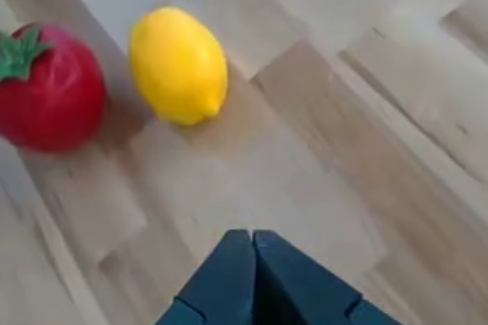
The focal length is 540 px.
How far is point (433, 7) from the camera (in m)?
0.278
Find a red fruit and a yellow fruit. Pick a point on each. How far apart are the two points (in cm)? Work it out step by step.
Red fruit: at (39, 81), depth ≈ 26.2 cm
Yellow fruit: at (176, 51), depth ≈ 26.3 cm
Difference in the image plane ≈ 6.8 cm
Depth difference = 26.3 − 26.2 = 0.1 cm
Distance = √(difference in the image plane² + depth difference²) = √(6.8² + 0.1²) = 6.8 cm
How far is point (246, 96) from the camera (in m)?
0.293
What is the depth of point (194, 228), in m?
0.272
